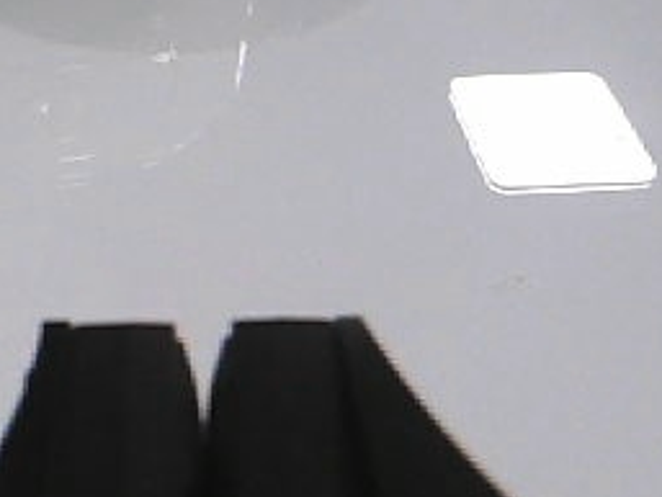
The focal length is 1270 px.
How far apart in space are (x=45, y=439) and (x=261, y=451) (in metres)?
0.017

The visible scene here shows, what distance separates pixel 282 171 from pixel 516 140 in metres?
0.095

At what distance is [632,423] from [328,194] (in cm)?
12.8

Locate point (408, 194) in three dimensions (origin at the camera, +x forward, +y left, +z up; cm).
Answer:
(47.1, -2.8, 2.0)

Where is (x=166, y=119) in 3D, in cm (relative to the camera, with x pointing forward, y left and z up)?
(48.5, 6.3, 4.9)

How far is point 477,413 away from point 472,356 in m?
0.022

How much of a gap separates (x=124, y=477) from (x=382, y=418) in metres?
0.021

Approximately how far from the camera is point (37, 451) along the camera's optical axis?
9.7 centimetres

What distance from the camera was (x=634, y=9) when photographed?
22.77 inches

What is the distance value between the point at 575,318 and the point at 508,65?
140mm

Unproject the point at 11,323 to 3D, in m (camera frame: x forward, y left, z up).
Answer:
(0.401, 0.101, -0.024)

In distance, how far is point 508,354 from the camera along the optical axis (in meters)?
0.422

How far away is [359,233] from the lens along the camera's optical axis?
17.79 inches

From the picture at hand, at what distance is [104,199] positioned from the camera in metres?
0.448

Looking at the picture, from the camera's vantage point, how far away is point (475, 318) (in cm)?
43.1

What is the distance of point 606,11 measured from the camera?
57.6 centimetres

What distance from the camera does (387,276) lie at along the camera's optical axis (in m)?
0.439

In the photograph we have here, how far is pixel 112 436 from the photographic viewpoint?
0.100 m
